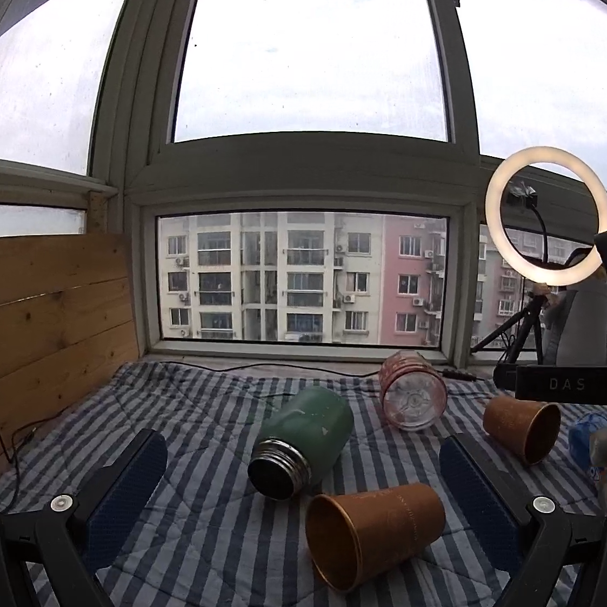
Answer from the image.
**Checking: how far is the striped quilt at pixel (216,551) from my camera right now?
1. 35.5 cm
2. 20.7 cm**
2

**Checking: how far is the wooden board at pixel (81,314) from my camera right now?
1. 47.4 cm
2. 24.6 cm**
1

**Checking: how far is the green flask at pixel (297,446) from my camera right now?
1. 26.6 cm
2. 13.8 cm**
1

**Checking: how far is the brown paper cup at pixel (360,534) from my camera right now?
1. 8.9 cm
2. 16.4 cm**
2

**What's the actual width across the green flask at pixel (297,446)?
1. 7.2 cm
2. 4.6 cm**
1

